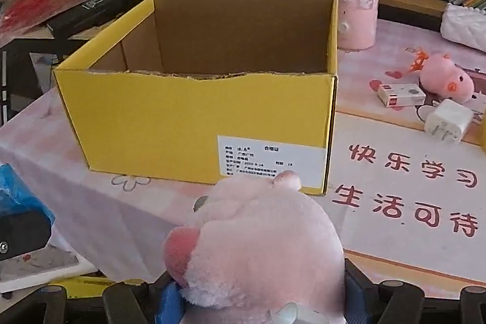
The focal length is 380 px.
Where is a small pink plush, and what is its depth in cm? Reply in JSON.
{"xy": [259, 247], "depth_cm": 11.0}
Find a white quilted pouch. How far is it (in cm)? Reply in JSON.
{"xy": [468, 26], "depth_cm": 54.4}
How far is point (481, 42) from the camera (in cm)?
54.9
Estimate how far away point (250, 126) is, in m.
0.290
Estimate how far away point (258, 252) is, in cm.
10.9
